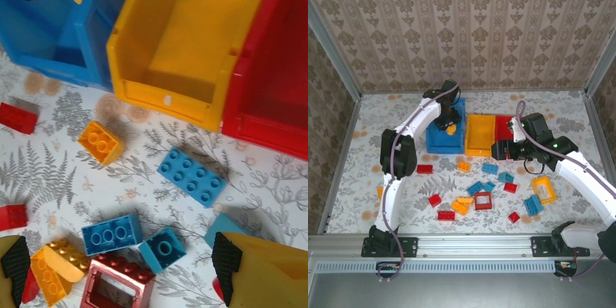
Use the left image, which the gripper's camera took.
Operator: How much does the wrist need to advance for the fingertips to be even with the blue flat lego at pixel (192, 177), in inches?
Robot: 6.0 inches
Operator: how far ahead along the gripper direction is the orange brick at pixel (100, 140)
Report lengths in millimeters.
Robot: 209 millimeters
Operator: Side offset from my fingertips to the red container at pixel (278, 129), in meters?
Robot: Right: 0.132 meters
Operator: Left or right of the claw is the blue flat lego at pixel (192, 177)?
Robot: Right
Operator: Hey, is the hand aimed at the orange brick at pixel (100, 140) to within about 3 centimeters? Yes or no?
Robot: No
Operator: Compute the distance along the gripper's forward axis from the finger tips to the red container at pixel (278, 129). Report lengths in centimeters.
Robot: 13.0 centimeters
